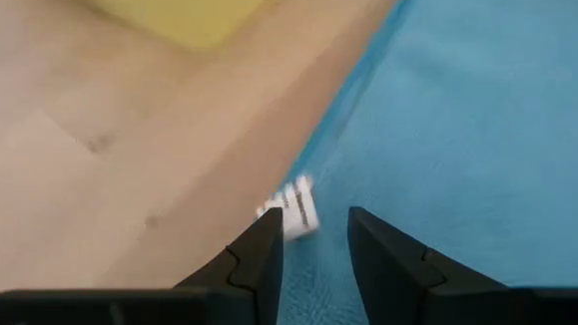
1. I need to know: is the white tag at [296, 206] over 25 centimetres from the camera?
No
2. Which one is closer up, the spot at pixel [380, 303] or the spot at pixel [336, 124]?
The spot at pixel [380, 303]
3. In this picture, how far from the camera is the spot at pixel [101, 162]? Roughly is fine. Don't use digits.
Fifteen centimetres
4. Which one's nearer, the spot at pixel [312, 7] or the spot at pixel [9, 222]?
The spot at pixel [9, 222]
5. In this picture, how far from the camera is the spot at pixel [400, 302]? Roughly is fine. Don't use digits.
Seven centimetres
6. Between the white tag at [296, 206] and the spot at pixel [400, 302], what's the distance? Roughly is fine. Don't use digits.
Seven centimetres
